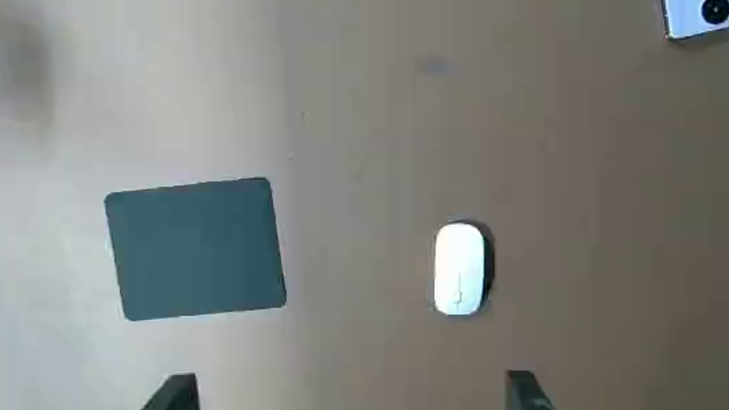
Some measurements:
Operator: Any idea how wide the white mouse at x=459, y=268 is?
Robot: 0.06 metres
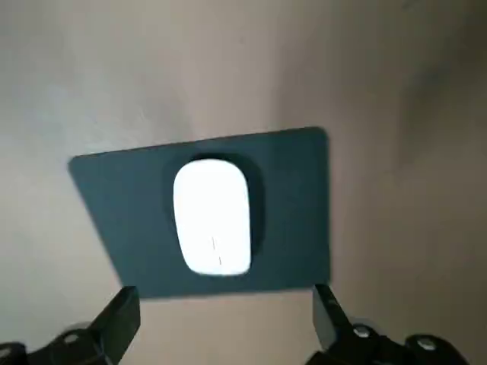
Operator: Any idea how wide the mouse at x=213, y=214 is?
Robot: 0.06 metres
